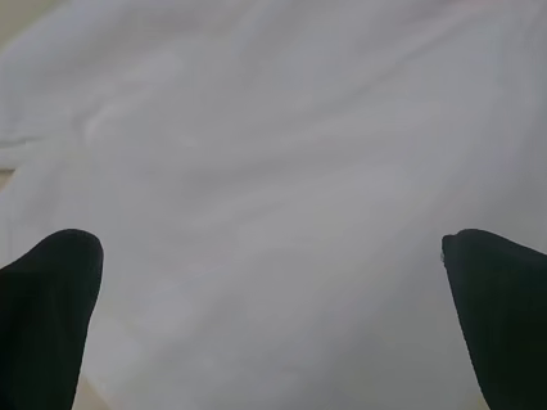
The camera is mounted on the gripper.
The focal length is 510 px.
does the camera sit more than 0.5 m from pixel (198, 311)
no
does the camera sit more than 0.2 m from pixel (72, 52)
yes
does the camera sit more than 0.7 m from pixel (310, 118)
no
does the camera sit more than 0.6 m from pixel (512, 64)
no
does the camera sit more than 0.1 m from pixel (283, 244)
yes
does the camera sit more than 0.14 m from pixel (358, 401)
yes
